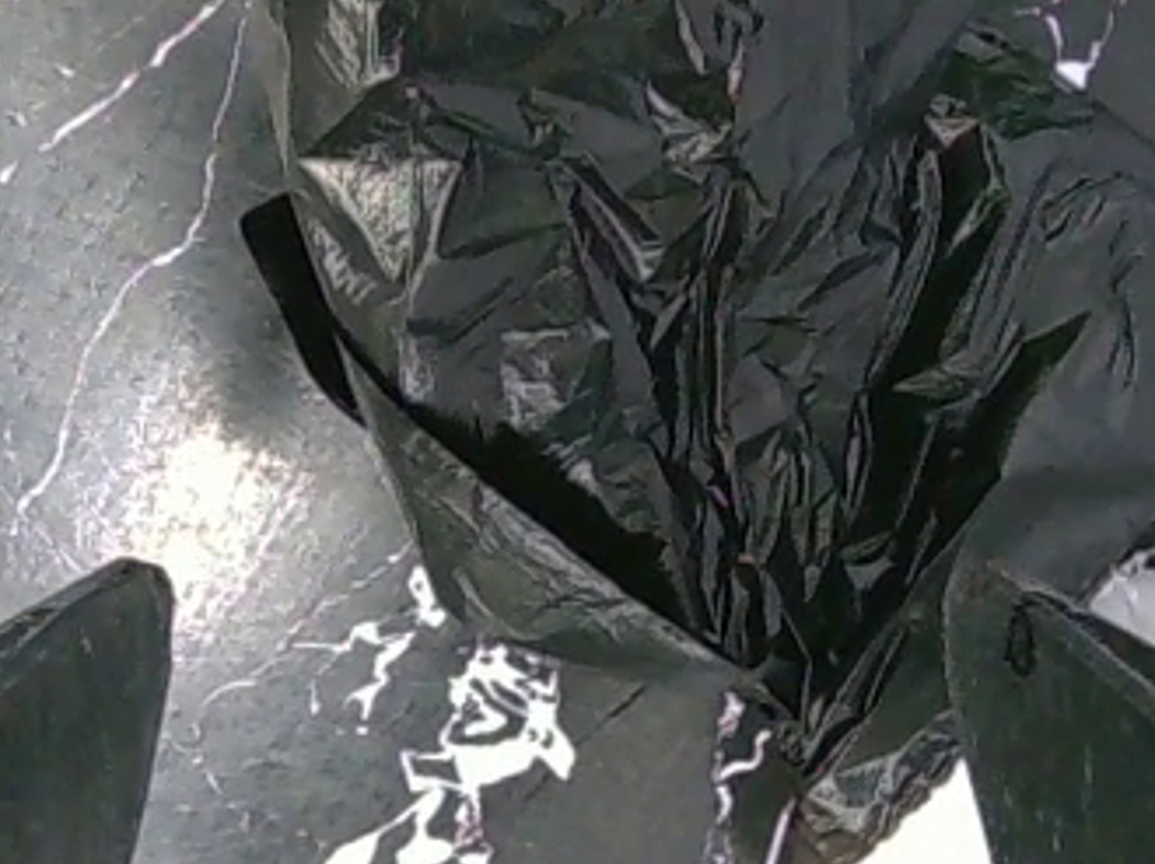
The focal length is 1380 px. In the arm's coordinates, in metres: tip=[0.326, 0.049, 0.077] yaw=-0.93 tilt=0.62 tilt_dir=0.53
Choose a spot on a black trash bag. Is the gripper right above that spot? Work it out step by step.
Black trash bag: pixel (722, 285)
Going straight down, the gripper lands at: (551, 547)
Error right in the picture ≈ 0.021 m
Error up in the picture ≈ 0.030 m
Picture right, in the arm's axes = (cos(yaw), sin(yaw)) = (cos(-0.93), sin(-0.93)) = (0.598, -0.802)
Picture up, in the arm's axes = (-sin(yaw), cos(yaw)) = (0.802, 0.598)
Move = error right × picture right + error up × picture up = 0.021 × (0.598, -0.802) + 0.030 × (0.802, 0.598) = (0.037, 0.001) m
New position = tip + move = (0.326, 0.049) + (0.037, 0.001) = (0.363, 0.050) m
Length of the move = √(0.037² + 0.001²) = 0.037 m
Lined up (within 0.02 m)? 0.037 ≥ 0.02, so no
